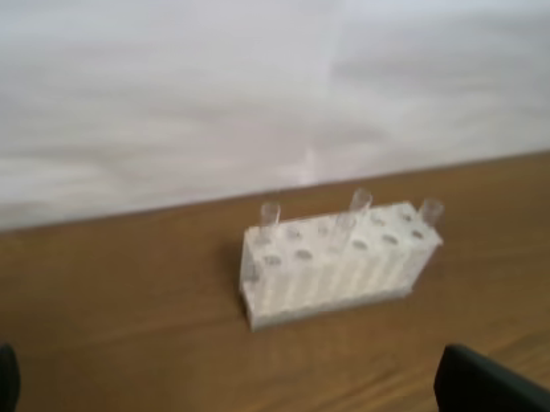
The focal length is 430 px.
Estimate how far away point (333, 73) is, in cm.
46.8
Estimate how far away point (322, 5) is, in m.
0.41
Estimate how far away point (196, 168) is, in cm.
51.8
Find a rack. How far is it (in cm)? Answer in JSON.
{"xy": [341, 266], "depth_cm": 38.9}
